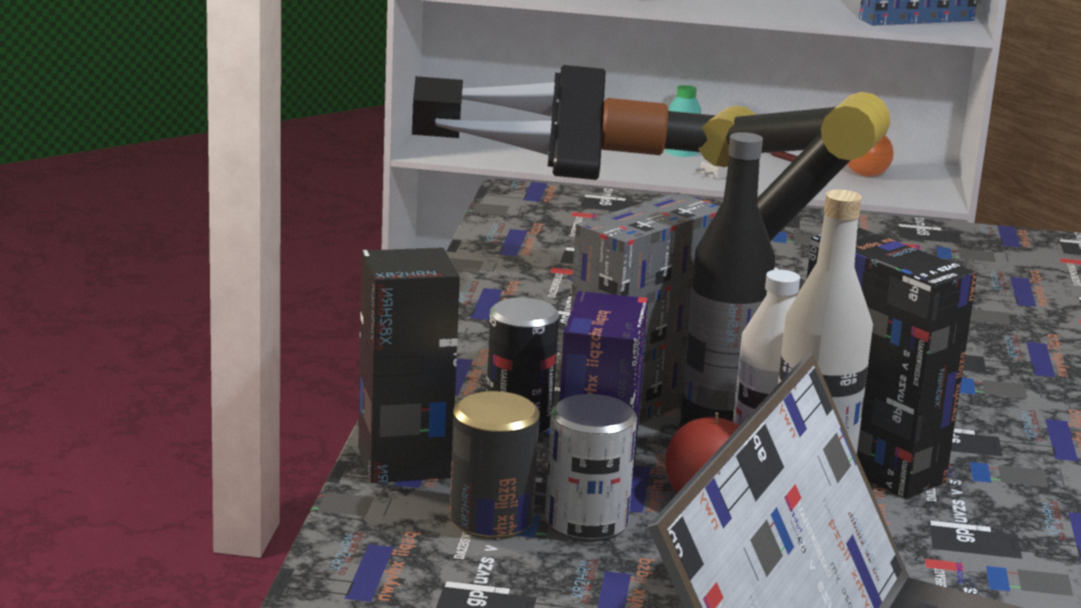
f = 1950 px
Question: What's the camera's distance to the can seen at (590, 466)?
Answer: Maybe 1.67 m.

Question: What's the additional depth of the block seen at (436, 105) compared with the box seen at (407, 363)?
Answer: The block seen at (436, 105) is 0.32 m farther back.

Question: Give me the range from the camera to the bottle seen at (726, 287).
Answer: 1.82 m from the camera.

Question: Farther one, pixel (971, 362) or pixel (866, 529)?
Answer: Pixel (971, 362).

